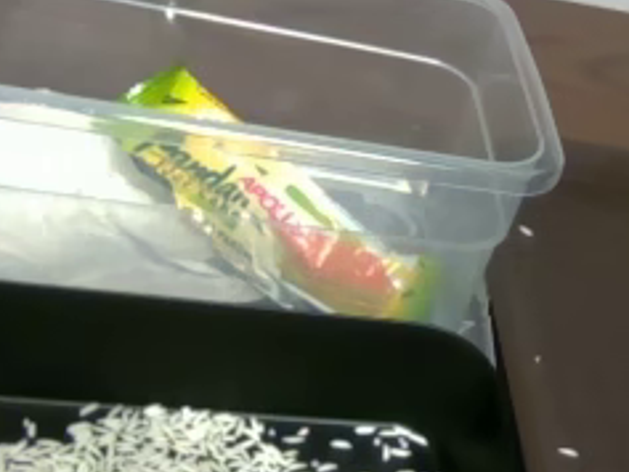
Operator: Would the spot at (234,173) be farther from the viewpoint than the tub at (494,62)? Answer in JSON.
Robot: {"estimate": false}
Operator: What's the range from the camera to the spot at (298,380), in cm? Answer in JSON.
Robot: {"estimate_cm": 28.3}
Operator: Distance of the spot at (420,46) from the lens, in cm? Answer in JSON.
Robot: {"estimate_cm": 35.0}
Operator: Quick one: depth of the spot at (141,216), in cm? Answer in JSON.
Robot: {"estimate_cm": 26.4}
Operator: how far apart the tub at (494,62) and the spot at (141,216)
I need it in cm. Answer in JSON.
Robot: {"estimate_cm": 14.2}
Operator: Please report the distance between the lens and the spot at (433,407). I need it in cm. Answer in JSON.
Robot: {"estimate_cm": 28.5}
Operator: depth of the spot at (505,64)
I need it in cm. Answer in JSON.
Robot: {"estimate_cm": 30.2}
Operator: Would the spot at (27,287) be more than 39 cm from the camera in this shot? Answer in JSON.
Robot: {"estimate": false}
